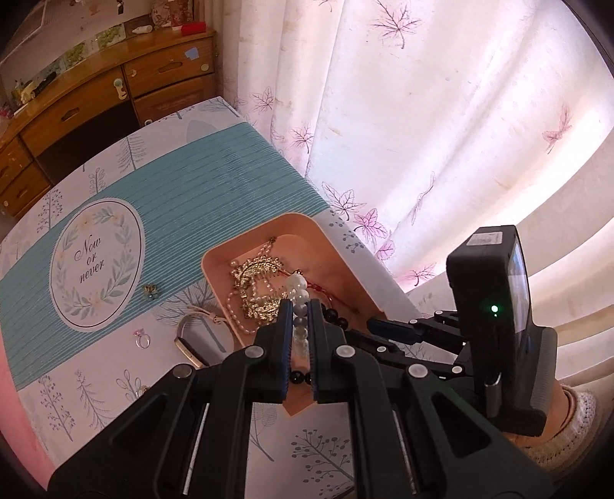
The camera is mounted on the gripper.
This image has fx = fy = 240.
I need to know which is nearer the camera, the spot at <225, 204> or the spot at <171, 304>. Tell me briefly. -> Going with the spot at <171, 304>.
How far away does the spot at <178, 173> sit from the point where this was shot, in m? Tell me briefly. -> Somewhere near 0.319 m.
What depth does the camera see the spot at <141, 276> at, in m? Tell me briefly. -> Maybe 0.243 m.
